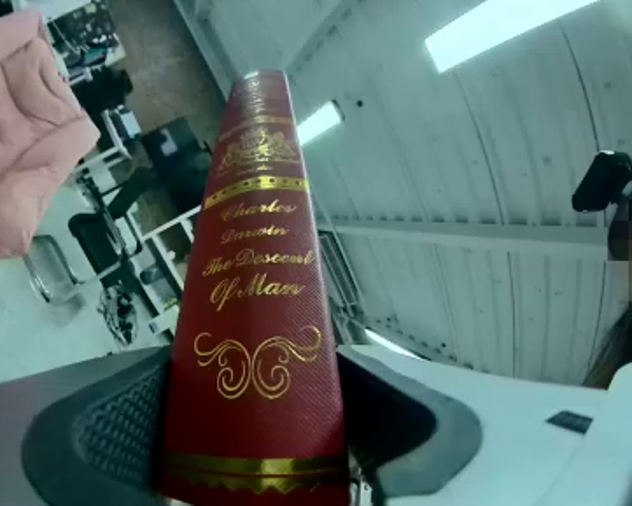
how much deeper in the frame is point x=389, y=95 than point x=116, y=214
Report lengths in cm. Round it.
Answer:
50 cm
How far is point x=389, y=95 from point x=414, y=256 in cm? Round it.
Answer:
167 cm
What is the depth value of point x=277, y=44 in cm? Round it.
Answer:
253 cm
distance camera point x=330, y=403
Report lengths in cm. Round it.
Answer:
7 cm
Point x=429, y=267: more than 200 cm from the lens or not? Return a boolean.
Answer:
True
